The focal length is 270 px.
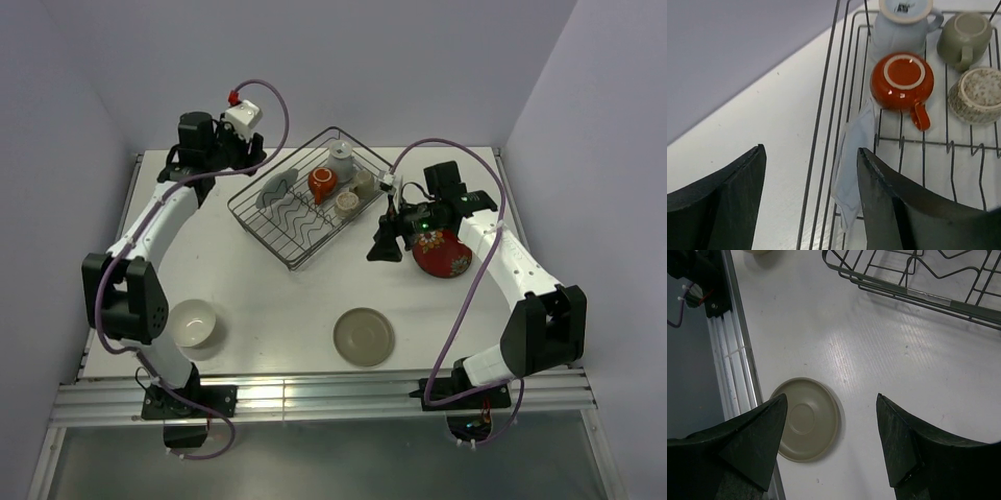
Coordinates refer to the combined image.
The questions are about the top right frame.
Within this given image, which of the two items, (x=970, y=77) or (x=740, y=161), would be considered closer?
(x=740, y=161)

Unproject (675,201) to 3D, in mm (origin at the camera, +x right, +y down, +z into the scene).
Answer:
(-44, 22, 74)

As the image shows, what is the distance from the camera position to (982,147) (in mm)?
380

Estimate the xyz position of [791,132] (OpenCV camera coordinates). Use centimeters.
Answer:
(-6.7, 1.1, 42.8)

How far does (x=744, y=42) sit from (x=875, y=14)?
0.769 feet

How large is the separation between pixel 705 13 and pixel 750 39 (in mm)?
82

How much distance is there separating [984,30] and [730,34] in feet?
1.106

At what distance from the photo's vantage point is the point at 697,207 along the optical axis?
7.0cm

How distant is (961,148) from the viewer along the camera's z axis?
0.385 metres

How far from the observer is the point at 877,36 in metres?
0.384

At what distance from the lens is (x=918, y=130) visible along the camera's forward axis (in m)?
0.399

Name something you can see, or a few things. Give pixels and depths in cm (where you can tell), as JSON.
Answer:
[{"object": "mug", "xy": [902, 80], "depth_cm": 34.3}, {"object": "plate", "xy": [854, 167]}]

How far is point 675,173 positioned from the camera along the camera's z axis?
0.429 meters

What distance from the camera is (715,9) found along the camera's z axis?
31.8 centimetres

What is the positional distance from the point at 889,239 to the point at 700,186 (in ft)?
0.206

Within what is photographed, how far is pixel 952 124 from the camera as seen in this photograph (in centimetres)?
39.7

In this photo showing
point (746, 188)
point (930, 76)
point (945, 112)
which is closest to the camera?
point (746, 188)

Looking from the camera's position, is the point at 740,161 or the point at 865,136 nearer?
the point at 740,161
